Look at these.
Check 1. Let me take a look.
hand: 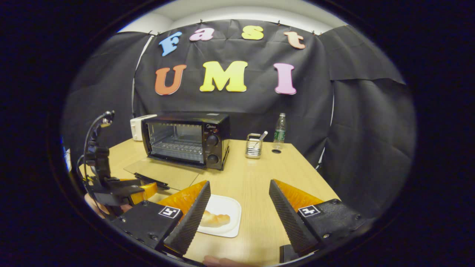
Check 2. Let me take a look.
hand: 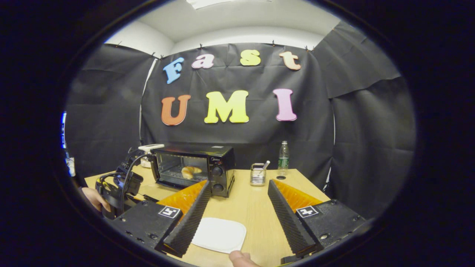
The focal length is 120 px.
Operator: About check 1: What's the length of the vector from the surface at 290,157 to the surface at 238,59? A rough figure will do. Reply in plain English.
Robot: Approximately 86 cm.
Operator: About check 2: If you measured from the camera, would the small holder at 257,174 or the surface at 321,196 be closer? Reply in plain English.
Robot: It's the surface at 321,196.
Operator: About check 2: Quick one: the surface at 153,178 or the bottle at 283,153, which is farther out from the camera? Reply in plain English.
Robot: The bottle at 283,153 is farther.
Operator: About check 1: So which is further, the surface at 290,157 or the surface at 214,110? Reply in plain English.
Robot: The surface at 214,110 is the more distant one.
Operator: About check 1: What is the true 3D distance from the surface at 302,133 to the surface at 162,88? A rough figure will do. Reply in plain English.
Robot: The distance is about 124 cm.
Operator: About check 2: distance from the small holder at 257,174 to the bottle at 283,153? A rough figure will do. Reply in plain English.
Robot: Best guess: 20 cm.
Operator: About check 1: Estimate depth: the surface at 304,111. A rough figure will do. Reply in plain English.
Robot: It's roughly 78 cm from the lens.
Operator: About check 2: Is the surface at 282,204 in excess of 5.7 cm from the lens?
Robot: yep
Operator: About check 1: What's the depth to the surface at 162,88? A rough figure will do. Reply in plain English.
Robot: The depth is 80 cm.
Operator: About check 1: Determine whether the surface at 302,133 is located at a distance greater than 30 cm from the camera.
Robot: yep
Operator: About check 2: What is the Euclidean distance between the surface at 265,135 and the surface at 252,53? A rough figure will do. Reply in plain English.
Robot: About 94 cm.
